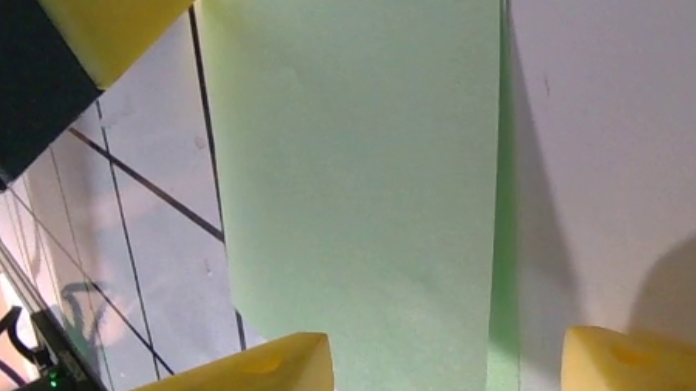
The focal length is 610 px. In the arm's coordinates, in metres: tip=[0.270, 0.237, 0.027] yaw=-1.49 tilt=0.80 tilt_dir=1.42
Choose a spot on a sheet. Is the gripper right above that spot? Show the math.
Sheet: at (354, 99)
Where the gripper would land: (516, 314)
Gap right in the picture: about -0.039 m
Gap up in the picture: about 0.032 m
Picture right, in the arm's axes = (cos(yaw), sin(yaw)) = (cos(-1.49), sin(-1.49)) = (0.081, -0.997)
Picture up, in the arm's axes = (-sin(yaw), cos(yaw)) = (0.997, 0.081)
Move = gap right * picture right + gap up * picture up = -0.039 * (0.081, -0.997) + 0.032 * (0.997, 0.081) = (0.029, 0.041) m
New position = tip + move = (0.270, 0.237) + (0.029, 0.041) = (0.299, 0.278) m
Length of the move = sqrt(0.029^2 + 0.041^2) = 0.050 m
Lined up (within 0.02 m)? 0.050 >= 0.02, so no
